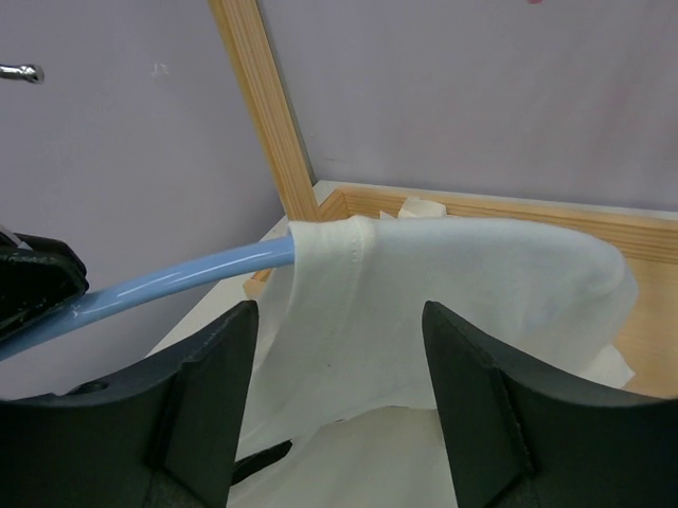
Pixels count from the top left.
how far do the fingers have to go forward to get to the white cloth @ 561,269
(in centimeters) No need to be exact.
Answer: About 4 centimeters.
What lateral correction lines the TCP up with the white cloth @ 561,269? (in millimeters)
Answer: For the white cloth @ 561,269: 105 millimeters right.
